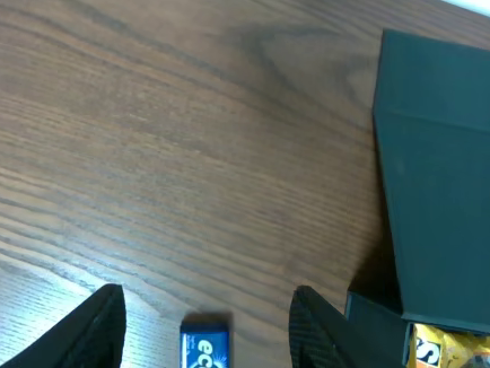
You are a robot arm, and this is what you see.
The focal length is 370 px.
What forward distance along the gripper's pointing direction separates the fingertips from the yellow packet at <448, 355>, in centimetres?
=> 10.8 centimetres more.
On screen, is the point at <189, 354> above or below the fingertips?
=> In the frame, the point at <189, 354> is below the fingertips.
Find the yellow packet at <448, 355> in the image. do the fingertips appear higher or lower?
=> In the image, the fingertips appear higher than the yellow packet at <448, 355>.
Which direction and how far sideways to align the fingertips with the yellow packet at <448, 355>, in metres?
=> Looks like 0.176 metres right.
